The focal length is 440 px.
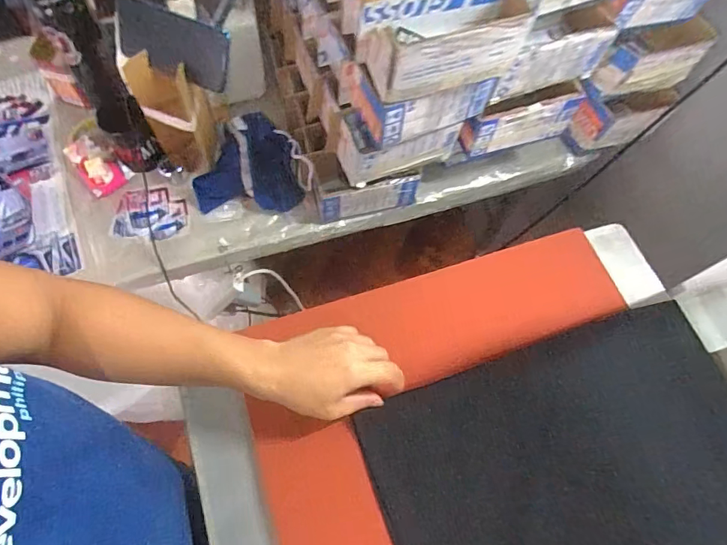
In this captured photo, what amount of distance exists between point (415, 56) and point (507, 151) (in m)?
0.387

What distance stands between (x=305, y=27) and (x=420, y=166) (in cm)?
25.6

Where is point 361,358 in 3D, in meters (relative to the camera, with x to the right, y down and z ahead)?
(-0.003, 0.084, 0.424)

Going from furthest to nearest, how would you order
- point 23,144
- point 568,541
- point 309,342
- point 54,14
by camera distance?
point 23,144 → point 54,14 → point 568,541 → point 309,342

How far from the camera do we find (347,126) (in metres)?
0.618

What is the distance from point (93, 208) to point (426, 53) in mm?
593

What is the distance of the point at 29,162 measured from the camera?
75.0cm

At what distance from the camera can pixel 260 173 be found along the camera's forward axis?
0.742m

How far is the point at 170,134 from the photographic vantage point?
805mm

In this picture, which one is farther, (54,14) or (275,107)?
(275,107)

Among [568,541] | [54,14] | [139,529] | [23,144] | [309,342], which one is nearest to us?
[139,529]

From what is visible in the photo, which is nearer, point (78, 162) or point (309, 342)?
point (309, 342)

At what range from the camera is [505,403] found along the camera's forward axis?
20.93 inches

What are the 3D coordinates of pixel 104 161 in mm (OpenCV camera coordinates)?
(-452, -192, 740)

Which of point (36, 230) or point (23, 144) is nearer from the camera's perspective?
point (36, 230)

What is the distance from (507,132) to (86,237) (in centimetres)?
67.4

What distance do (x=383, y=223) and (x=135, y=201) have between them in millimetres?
428

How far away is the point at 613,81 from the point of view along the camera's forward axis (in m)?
0.718

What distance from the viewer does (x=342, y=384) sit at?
408 millimetres

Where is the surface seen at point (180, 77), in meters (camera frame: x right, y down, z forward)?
(-0.253, -0.266, 0.605)

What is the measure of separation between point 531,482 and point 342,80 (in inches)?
21.40

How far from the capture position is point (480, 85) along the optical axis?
1.880 ft

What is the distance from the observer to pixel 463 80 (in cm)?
53.6
